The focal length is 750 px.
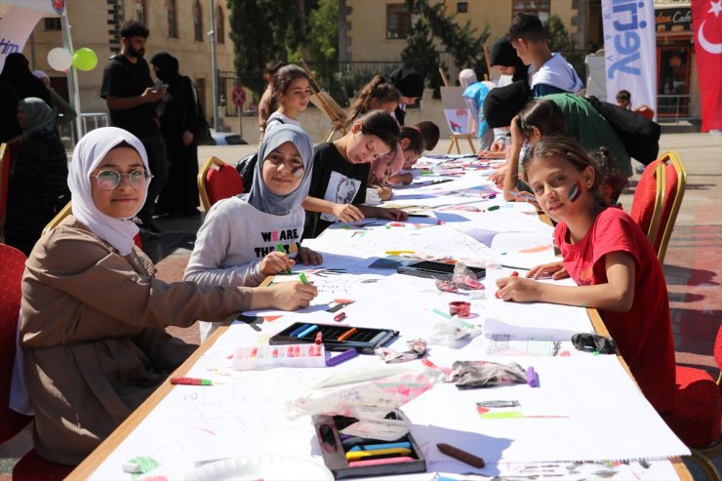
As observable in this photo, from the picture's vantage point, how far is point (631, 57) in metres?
9.34

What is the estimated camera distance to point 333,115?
6.73m

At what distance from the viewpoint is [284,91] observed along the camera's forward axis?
554 centimetres

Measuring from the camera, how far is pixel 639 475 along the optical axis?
46.4 inches

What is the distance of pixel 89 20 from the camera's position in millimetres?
30188

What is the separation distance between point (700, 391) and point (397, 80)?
5385 mm

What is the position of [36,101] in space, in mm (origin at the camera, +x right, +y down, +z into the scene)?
(-2440, -1042, 5664)

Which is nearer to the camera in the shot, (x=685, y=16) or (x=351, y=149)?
(x=351, y=149)

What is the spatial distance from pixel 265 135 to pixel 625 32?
751 centimetres

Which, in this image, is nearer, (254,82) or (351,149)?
(351,149)

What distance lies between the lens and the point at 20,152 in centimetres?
534

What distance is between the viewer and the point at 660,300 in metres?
2.28

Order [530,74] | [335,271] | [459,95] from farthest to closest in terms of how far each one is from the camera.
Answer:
[459,95]
[530,74]
[335,271]

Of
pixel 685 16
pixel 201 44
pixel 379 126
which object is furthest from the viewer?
pixel 201 44

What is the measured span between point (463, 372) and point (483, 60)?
83.9ft

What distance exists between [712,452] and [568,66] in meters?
3.46

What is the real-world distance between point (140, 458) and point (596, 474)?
29.2 inches

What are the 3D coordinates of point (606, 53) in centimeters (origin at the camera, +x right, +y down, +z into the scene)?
(310, -237, 952)

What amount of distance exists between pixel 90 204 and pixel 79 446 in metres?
0.69

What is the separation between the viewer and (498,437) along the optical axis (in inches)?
52.1

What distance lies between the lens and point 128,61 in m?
7.14

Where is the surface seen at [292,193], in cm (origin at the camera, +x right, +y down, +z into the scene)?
(-27, -18, 296)
